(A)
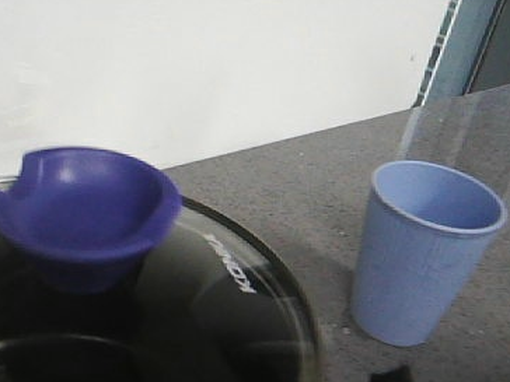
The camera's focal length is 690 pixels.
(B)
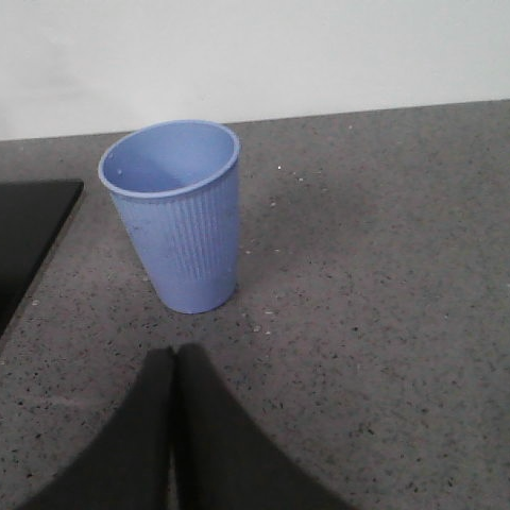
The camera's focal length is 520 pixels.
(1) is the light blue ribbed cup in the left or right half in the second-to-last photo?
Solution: right
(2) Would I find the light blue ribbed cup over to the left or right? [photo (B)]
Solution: left
